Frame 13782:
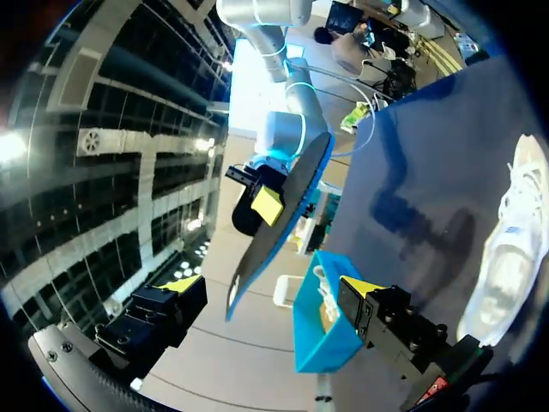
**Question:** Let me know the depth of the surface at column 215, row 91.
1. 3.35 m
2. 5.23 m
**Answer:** 2

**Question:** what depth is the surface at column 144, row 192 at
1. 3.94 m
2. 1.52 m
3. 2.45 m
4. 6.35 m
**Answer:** 1

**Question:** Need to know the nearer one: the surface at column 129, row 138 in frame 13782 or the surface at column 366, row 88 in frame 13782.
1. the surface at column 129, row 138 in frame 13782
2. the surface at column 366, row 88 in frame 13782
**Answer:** 2

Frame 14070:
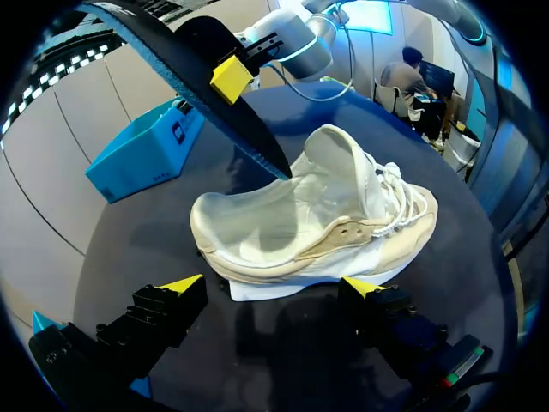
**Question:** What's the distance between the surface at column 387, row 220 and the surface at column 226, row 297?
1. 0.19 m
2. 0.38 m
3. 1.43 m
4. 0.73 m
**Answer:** 1

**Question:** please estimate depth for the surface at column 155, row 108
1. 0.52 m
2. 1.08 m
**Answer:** 1

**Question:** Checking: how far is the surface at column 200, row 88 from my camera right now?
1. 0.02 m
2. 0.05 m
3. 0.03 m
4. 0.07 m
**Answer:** 4

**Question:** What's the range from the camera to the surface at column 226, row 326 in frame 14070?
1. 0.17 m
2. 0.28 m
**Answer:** 1

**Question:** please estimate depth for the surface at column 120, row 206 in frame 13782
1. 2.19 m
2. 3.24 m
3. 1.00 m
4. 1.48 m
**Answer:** 2

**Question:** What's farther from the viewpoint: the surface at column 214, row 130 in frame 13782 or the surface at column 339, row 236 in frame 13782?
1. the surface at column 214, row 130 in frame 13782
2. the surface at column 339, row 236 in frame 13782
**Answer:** 1

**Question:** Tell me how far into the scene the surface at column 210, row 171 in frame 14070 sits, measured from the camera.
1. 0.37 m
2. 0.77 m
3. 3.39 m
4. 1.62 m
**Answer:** 1

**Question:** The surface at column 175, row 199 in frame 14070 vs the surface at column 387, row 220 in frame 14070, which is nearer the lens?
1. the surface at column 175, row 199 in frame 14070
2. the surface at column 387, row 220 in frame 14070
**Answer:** 2

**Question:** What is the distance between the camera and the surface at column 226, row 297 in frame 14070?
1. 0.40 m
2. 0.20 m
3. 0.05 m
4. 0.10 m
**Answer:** 2

